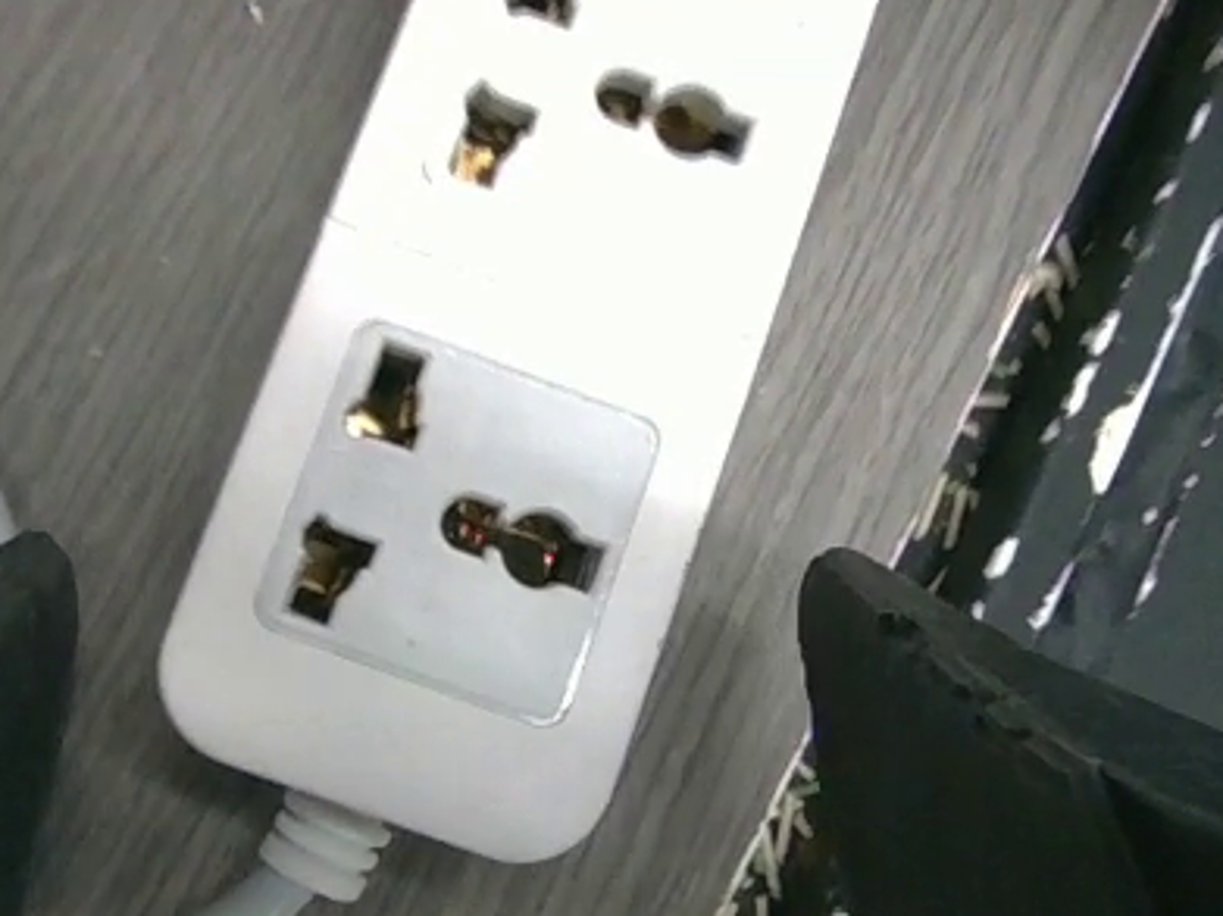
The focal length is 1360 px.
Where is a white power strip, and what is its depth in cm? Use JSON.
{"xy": [423, 614], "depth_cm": 13.8}
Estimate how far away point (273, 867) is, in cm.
14.8
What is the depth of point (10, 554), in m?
0.138
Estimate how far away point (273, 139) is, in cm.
17.4
